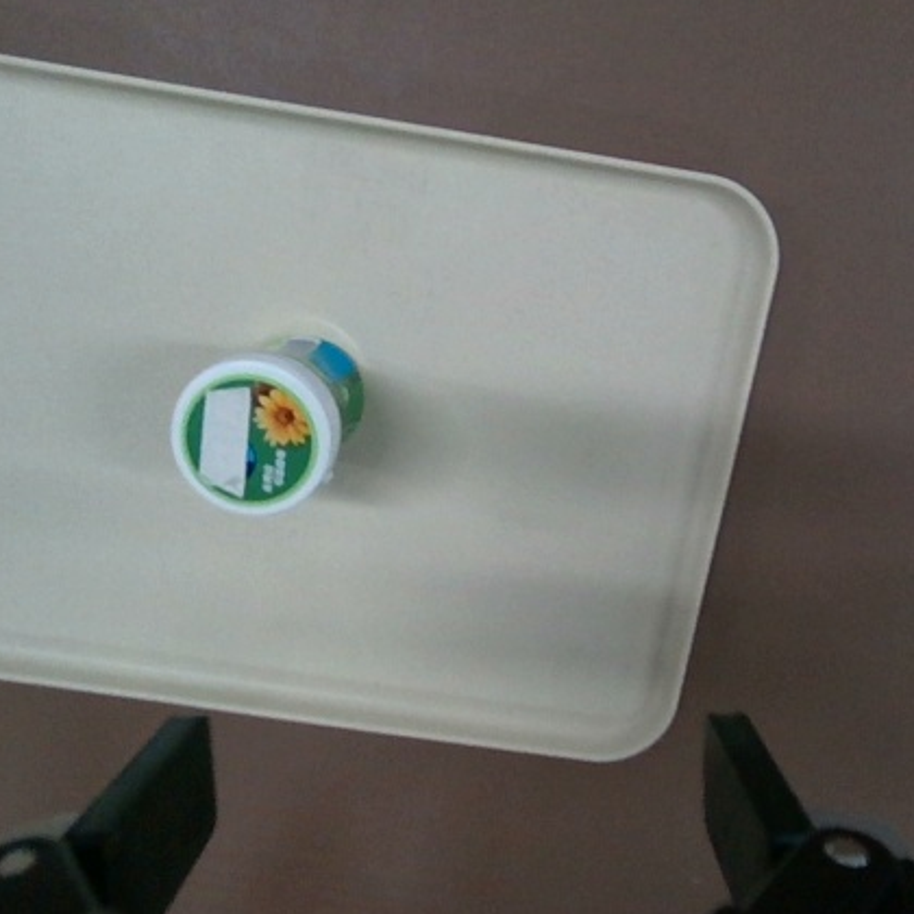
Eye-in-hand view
What's the sideways correction so the jaws line up with the tray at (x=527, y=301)? Tell me briefly. 1.4 cm to the right.
Looking through the gripper camera, what's the vertical distance between the gripper's aim line and the tray? Answer in a sentence. Move 8.2 cm up.
